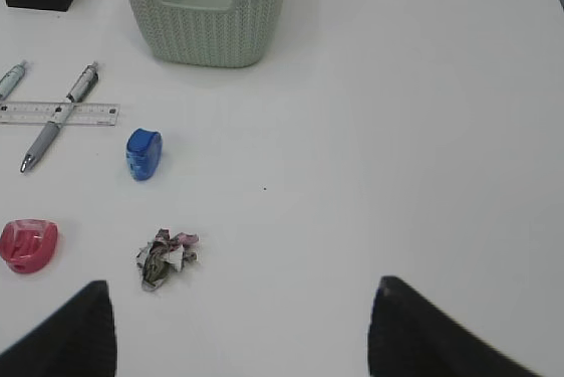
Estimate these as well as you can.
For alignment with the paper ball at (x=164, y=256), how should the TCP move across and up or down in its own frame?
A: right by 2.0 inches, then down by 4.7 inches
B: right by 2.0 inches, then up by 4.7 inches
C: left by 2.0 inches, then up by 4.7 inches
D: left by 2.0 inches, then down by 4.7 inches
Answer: D
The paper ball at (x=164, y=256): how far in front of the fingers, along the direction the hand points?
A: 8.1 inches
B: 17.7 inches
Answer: A
